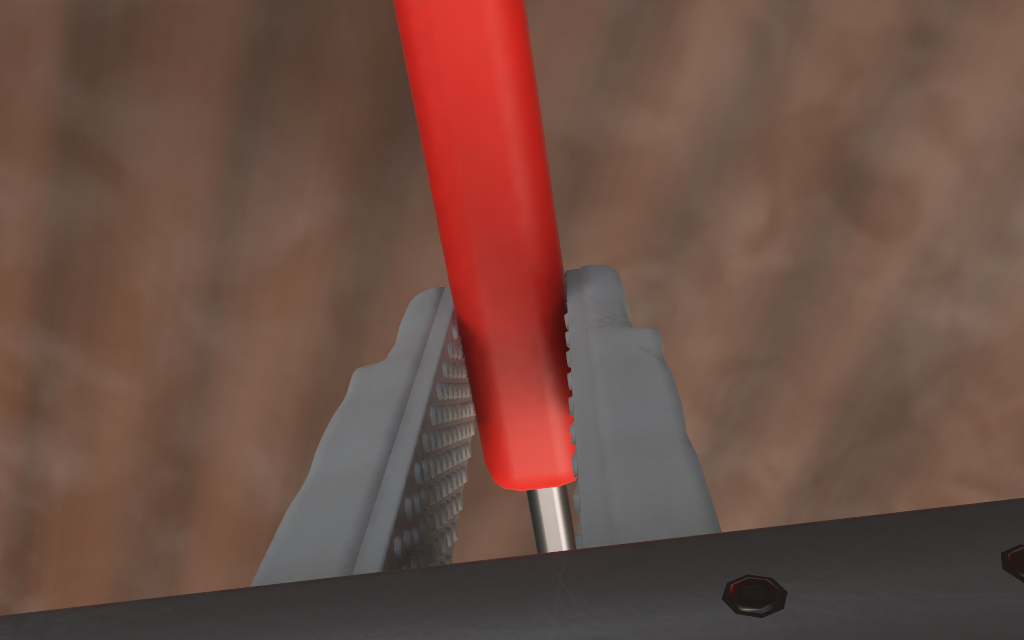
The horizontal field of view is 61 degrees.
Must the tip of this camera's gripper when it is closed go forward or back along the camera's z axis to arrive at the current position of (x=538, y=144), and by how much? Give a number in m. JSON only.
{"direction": "back", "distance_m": 0.033}

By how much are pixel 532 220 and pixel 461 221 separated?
0.042 feet

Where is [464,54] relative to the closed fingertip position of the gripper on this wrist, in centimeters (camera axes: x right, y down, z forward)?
(-1.0, -4.6, -4.2)

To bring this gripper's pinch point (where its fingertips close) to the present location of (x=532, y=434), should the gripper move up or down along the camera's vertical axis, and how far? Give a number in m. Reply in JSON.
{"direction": "down", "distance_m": 0.021}

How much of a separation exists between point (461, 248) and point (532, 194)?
16 mm

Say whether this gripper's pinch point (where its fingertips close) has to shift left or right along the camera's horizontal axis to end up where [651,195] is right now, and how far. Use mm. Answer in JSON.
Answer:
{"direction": "right", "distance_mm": 40}

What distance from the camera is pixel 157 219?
26.6cm

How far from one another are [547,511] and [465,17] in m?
0.107

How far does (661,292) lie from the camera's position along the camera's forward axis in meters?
0.269

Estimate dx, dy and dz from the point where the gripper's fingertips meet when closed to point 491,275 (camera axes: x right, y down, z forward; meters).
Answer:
(-0.006, -0.010, -0.028)

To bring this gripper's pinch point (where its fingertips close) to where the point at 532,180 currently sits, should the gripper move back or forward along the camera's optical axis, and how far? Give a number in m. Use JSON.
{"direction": "back", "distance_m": 0.033}

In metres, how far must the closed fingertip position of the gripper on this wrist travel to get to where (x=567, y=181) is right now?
0.084

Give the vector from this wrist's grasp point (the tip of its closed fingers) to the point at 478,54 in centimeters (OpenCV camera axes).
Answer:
(-0.8, -4.6, -4.2)

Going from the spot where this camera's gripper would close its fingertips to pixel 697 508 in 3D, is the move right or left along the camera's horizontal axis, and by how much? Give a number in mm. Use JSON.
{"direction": "right", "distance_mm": 18}

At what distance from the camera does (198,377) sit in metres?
0.286

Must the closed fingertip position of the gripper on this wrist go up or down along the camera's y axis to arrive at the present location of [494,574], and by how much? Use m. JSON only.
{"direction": "down", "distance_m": 0.020}

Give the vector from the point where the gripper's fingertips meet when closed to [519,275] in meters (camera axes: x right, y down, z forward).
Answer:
(-0.001, -0.010, -0.028)

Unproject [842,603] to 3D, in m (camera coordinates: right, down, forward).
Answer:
(0.024, 0.021, 0.064)

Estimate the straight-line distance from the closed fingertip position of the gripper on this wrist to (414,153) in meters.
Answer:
0.092

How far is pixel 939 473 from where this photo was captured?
0.948 feet
